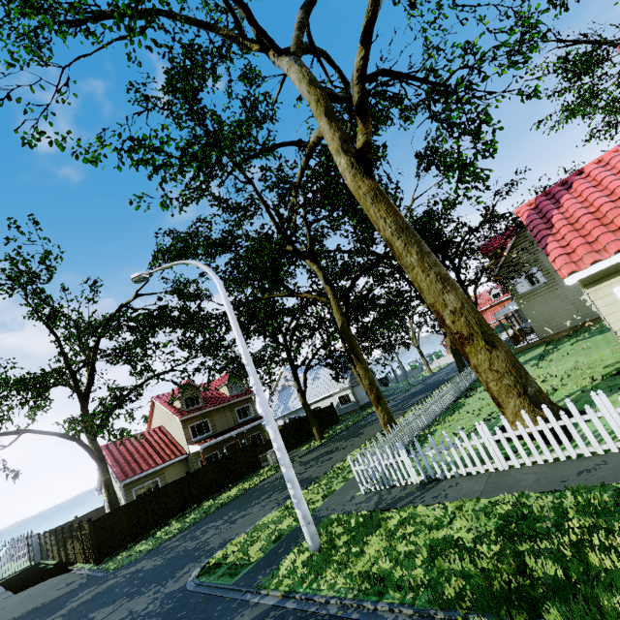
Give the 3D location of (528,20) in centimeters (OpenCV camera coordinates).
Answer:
(882, -1167, 1252)

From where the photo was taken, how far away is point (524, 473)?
258 inches

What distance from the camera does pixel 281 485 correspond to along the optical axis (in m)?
16.1

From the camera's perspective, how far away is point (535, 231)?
36.4 feet

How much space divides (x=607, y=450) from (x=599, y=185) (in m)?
8.94

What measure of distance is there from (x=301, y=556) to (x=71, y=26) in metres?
23.0

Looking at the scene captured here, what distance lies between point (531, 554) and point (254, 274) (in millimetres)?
16780

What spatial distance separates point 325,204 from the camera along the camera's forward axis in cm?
1831

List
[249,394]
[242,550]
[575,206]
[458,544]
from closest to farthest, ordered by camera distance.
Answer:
[458,544] < [242,550] < [575,206] < [249,394]

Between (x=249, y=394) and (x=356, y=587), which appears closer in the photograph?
(x=356, y=587)

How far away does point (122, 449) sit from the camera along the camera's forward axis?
26016 mm

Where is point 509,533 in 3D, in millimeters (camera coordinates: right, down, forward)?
(3106, 3483, 4836)

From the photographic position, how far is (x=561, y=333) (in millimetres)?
23438

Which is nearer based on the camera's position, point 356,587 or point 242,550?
point 356,587

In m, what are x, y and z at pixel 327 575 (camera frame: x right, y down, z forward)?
(0.36, 5.30, 6.18)

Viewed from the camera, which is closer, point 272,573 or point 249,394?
point 272,573

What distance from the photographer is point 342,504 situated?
958 cm

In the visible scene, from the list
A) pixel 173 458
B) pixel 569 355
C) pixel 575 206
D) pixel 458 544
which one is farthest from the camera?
pixel 173 458

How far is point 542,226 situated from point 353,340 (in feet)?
33.3

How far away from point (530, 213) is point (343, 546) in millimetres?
12754

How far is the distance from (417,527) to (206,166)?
1650 cm

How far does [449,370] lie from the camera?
39.1 metres

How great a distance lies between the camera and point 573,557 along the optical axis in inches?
161
